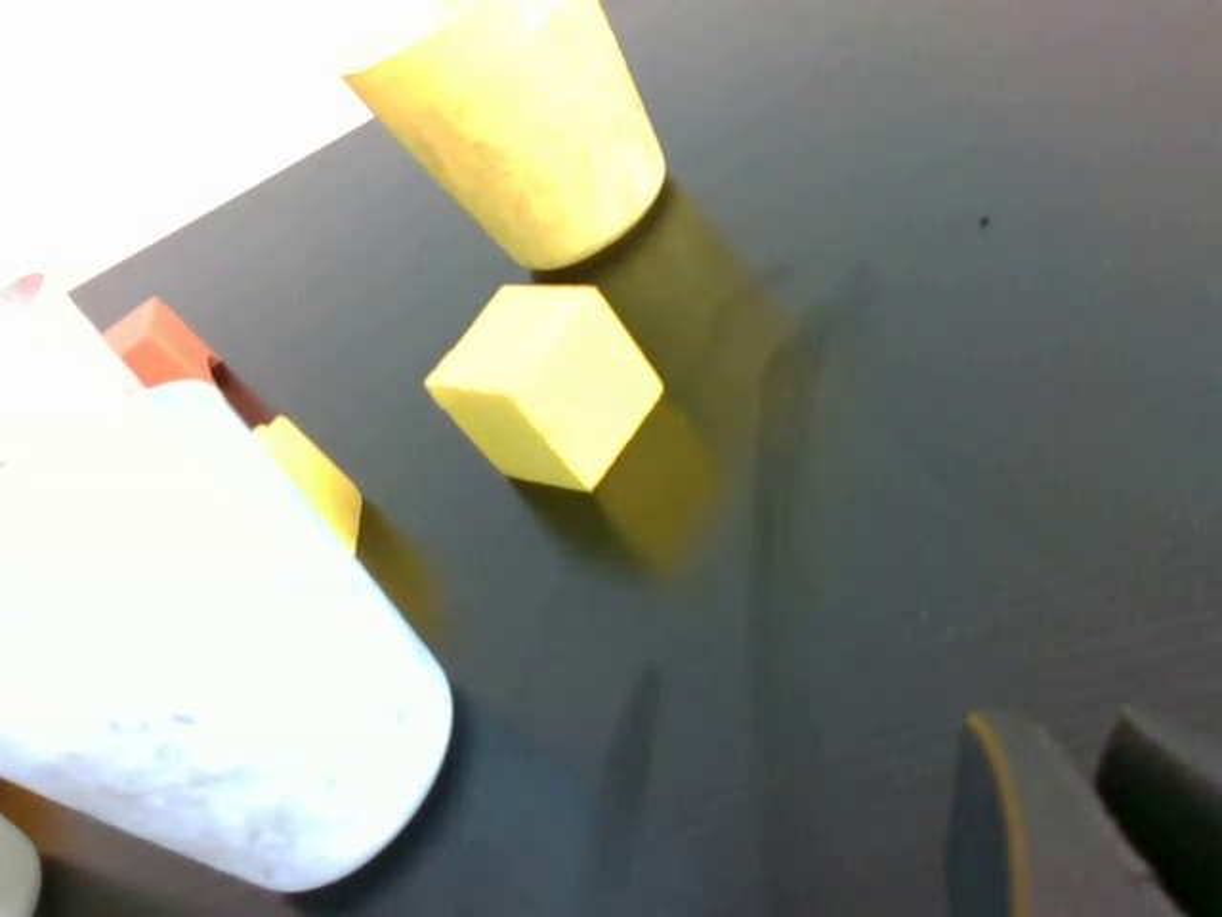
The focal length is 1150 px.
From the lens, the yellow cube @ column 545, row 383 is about 22.9 cm away.
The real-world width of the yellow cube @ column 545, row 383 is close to 4.2 cm.
